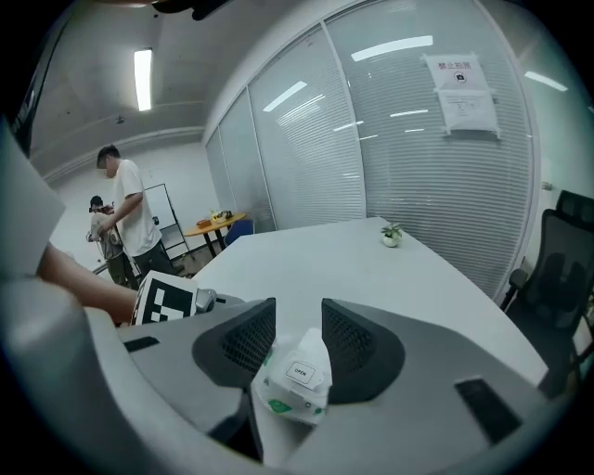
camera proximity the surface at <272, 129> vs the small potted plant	the small potted plant
